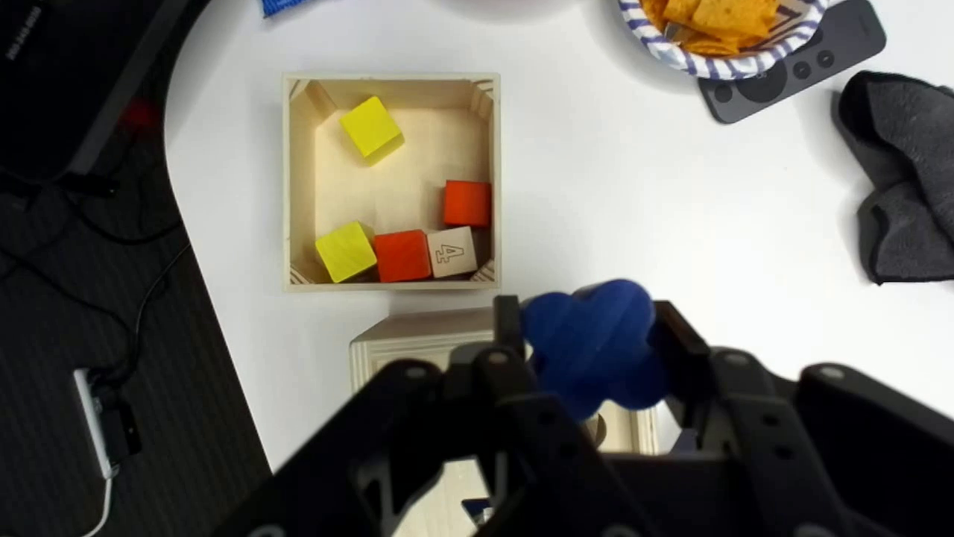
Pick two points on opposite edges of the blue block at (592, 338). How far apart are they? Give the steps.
True span ≈ 3.0 cm
Opposite edges: (582, 290), (605, 401)
Span in the image = √((605 - 582)² + (401 - 290)²) = 113 px
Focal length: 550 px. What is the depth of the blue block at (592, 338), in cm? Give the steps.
Distance from the camera = focal length × true span / span in the image = 550 × 3.0 / 113 = 14.6 cm
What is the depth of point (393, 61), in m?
0.389
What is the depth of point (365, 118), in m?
0.356
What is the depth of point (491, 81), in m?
0.329
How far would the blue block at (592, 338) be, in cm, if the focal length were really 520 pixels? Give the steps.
Distance from the camera = focal length × true span / span in the image = 520 × 3.0 / 113 = 13.8 cm
